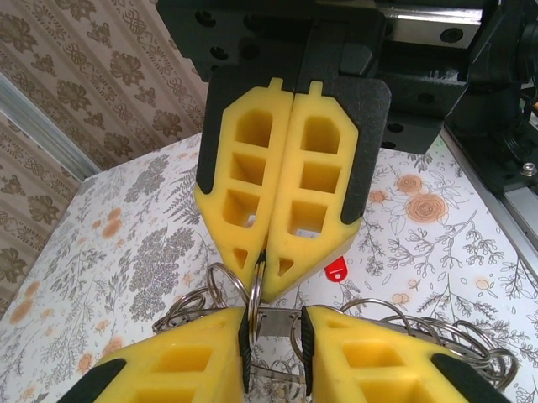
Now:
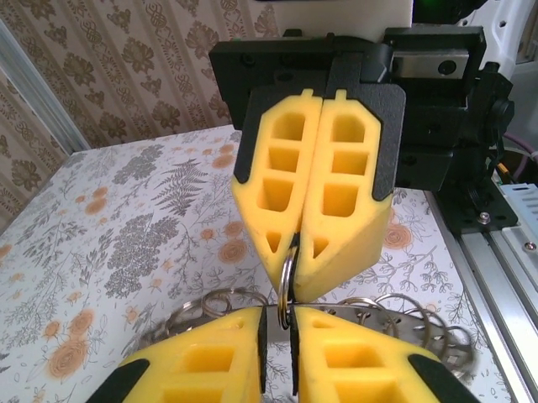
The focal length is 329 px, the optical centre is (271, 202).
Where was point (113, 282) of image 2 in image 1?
[137, 305]
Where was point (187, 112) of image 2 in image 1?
[187, 115]
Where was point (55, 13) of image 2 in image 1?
[36, 43]
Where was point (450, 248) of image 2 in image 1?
[494, 210]
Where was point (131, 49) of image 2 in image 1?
[118, 63]
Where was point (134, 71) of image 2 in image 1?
[125, 85]
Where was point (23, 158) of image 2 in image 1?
[37, 193]
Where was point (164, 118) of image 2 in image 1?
[165, 127]
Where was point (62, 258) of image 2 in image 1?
[86, 287]
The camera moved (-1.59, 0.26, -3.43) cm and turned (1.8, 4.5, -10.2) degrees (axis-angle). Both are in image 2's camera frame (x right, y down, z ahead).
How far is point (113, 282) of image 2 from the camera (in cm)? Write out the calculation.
Match in image 1: (137, 305)
Lens distortion: small
Without the rotation = (137, 305) rotated by (-1.8, -4.5, 10.2) degrees = (86, 292)
Shift in x = 86 − 113 = -27 px
Pixels from centre = 86 − 271 = -185 px
Depth = (focal length × move right − pixels from centre × move ahead) ÷ shift = (329 × (-1.59) − (-185) × (-3.43)) ÷ (-27) = (-523.11 − 634.55) ÷ (-27) = -1157.66 ÷ (-27) = 42.9 cm
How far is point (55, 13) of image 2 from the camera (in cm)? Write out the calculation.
Match in image 1: (36, 43)
Lens distortion: small
Without the rotation = (36, 43) rotated by (-1.8, -4.5, 10.2) degrees = (33, 4)
Shift in x = 33 − 55 = -22 px
Pixels from centre = 33 − 271 = -238 px
Depth = (focal length × move right − pixels from centre × move ahead) ÷ shift = (329 × (-1.59) − (-238) × (-3.43)) ÷ (-22) = (-523.11 − 816.34) ÷ (-22) = -1339.45 ÷ (-22) = 60.9 cm
